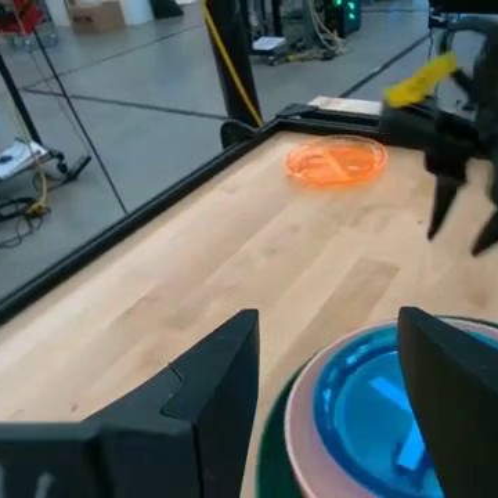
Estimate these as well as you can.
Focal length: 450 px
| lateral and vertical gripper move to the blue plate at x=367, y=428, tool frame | 4.4 cm to the right / 15.3 cm down |
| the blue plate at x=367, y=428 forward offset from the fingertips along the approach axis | 14.1 cm |
